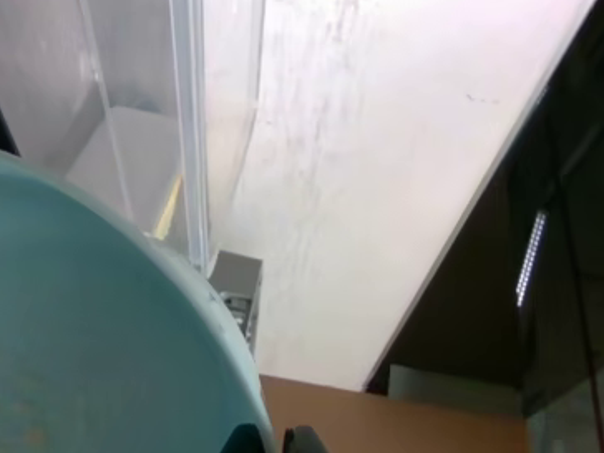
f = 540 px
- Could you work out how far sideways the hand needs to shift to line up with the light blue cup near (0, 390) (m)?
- left: 0.070 meters
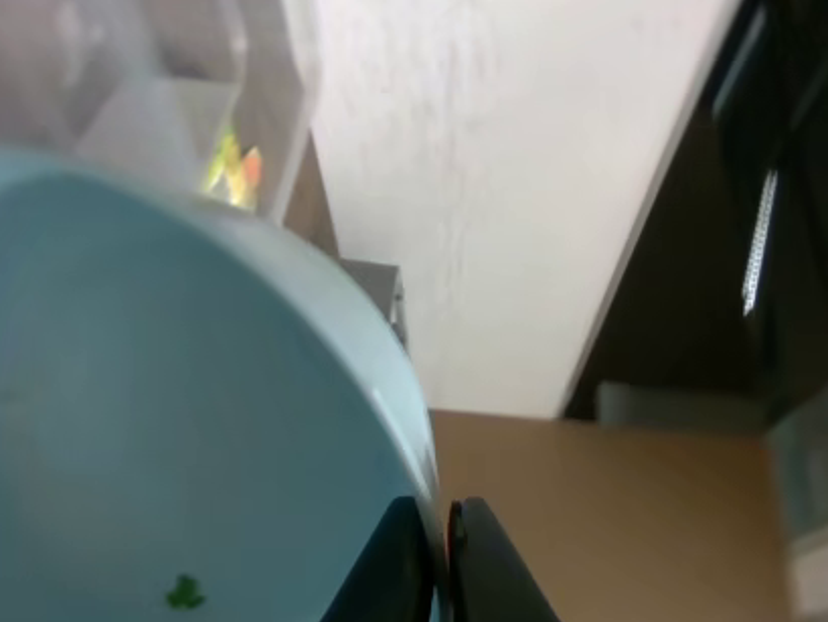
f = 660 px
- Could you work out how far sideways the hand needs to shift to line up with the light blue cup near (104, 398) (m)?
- left: 0.073 meters
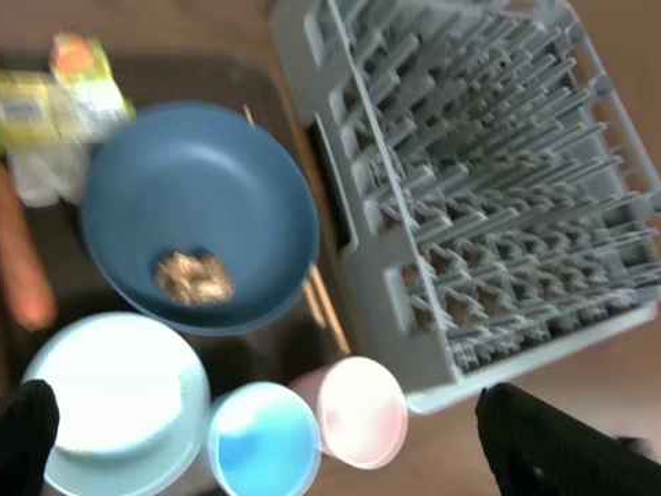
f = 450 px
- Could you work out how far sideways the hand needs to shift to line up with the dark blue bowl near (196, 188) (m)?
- left: 0.071 meters
